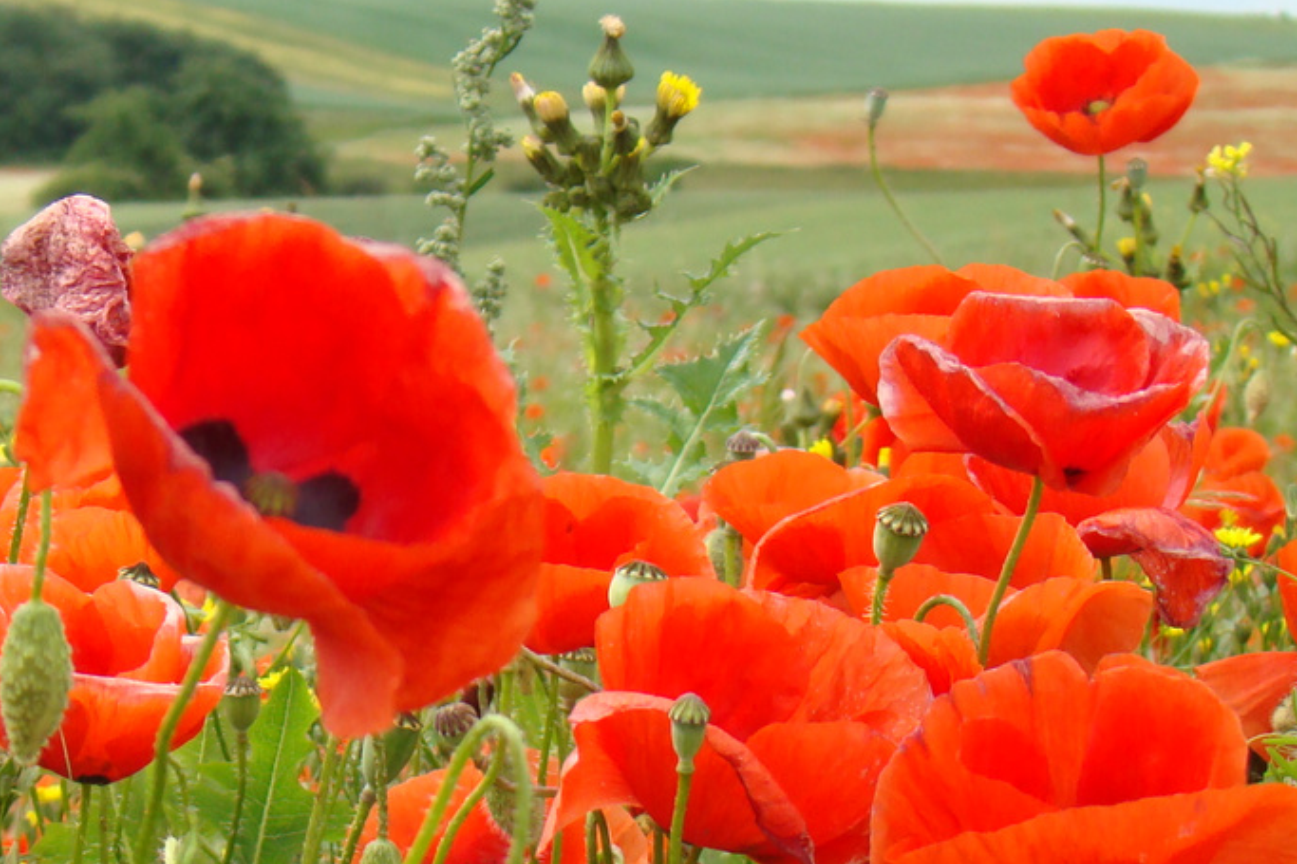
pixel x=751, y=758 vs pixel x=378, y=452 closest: Pixel x=378, y=452
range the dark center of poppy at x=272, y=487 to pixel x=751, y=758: 4 inches
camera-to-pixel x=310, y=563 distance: 11 inches
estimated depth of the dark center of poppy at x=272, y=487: 13 inches
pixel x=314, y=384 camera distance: 13 inches
